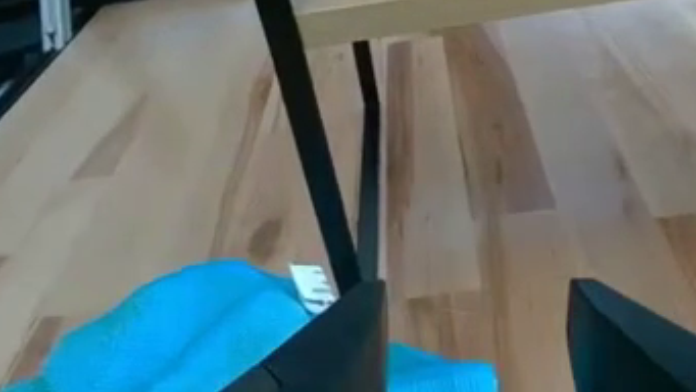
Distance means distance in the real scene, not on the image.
The vector from point (684, 43) to point (43, 270) has a length of 0.43 m.
The depth of point (684, 43) is 0.43 m.
From the lens, point (476, 92) is about 0.44 m away.
From the lens, point (43, 270) is about 0.39 m away.
Point (613, 341) lies at roughly 0.08 m from the camera.
Point (184, 276) has a depth from the camera of 0.29 m.
